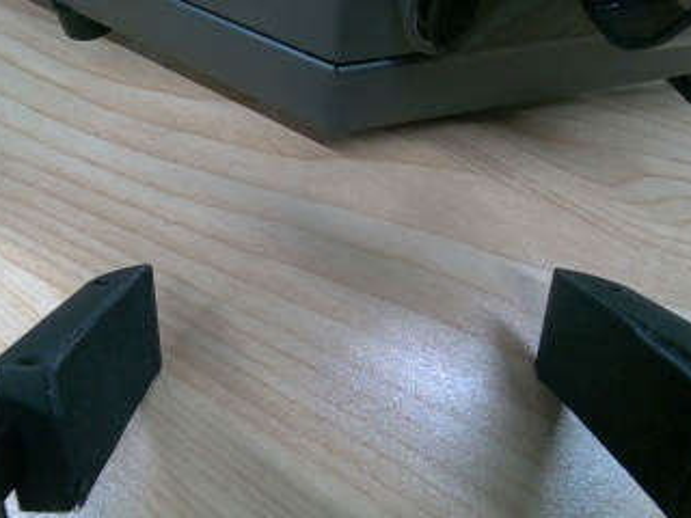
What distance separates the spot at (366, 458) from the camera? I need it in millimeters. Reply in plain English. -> The distance between the camera and the spot at (366, 458) comes out to 64 mm.
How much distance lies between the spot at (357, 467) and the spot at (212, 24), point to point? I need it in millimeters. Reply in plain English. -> The distance of the spot at (357, 467) from the spot at (212, 24) is about 75 mm.
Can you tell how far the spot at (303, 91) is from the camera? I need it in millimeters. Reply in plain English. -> The distance between the lens and the spot at (303, 91) is 79 mm.
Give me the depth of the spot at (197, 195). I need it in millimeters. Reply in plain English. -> The z-distance from the camera to the spot at (197, 195) is 83 mm.
